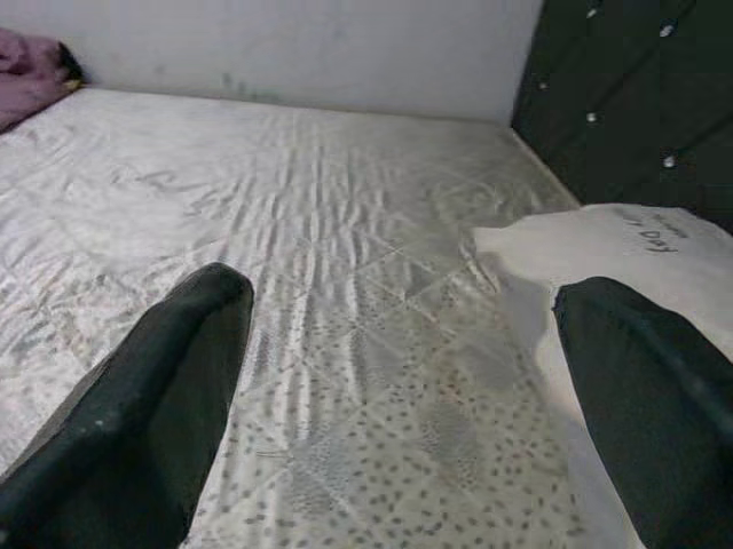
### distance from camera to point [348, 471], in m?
About 0.46 m from the camera.

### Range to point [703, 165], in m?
That's 0.70 m.

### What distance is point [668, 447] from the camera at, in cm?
The depth is 7 cm.

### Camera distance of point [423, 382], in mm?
569 mm from the camera.

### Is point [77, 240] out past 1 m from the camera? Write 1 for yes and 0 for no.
0

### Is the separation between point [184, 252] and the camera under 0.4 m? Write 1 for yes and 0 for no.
0

